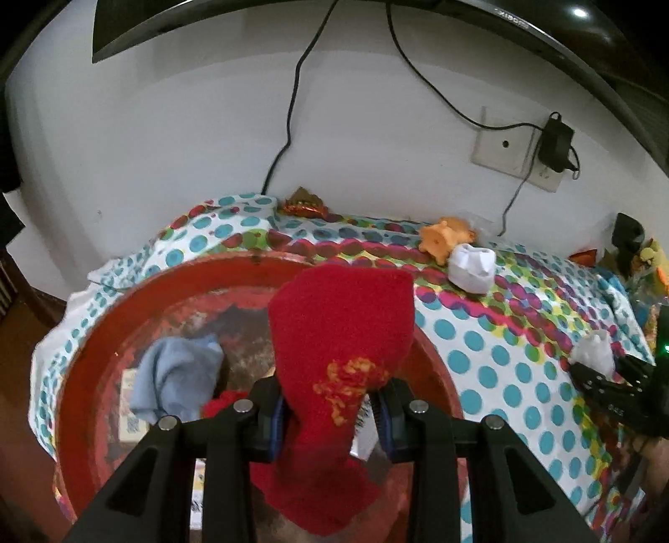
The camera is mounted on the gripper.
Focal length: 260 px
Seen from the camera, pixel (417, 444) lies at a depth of 2.5 inches.
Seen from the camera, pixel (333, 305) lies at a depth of 3.5 inches.
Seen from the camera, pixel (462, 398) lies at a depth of 7.3 inches.
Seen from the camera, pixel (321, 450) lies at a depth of 2.8 inches.
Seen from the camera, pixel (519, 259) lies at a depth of 12.8 inches.
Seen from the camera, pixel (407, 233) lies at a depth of 13.6 inches.
